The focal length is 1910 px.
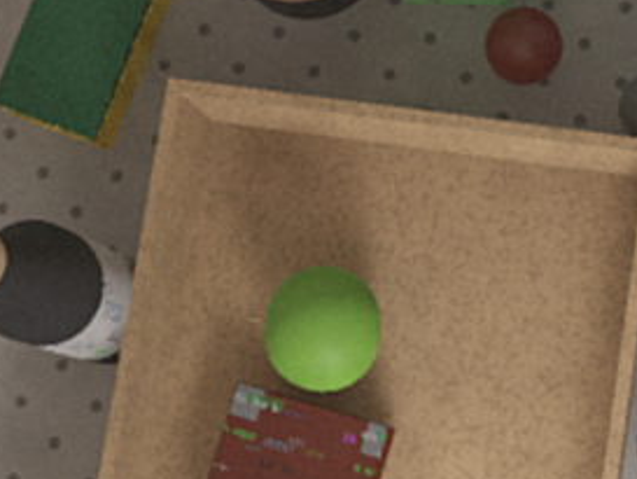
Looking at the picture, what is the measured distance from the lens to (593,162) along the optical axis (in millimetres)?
1005

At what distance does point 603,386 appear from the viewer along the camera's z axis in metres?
1.013

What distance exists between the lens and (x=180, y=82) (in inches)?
39.54

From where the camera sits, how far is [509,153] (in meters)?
1.019

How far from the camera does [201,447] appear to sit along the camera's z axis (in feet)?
3.439

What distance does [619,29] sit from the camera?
3.418 feet

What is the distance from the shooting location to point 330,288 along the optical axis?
3.239 feet

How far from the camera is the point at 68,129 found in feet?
3.456

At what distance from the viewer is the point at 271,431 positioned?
101.3 centimetres
